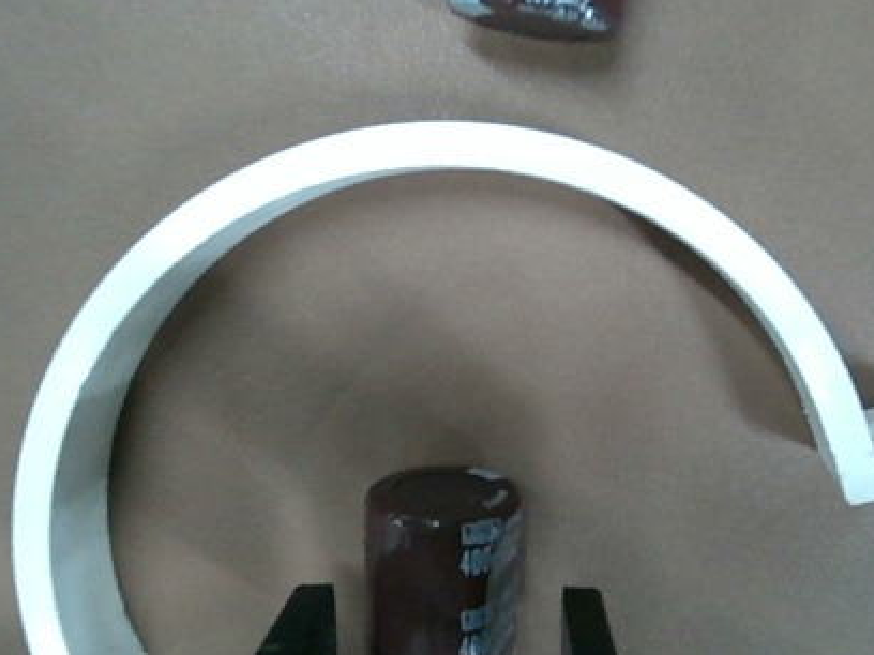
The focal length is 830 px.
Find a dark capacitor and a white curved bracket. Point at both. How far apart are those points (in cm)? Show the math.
Dark capacitor: pixel (444, 572), depth ≈ 14.8 cm
White curved bracket: pixel (448, 153), depth ≈ 13.7 cm
Offset in the image plane ≈ 7.2 cm
Depth offset = 14.8 - 13.7 = 1.1 cm
Straight-line distance = sqrt(offset in the image plane^2 + depth offset^2) = sqrt(7.2^2 + 1.1^2) = 7.3 cm
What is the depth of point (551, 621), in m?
0.178
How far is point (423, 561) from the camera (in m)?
0.148
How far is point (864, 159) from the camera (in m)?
0.158
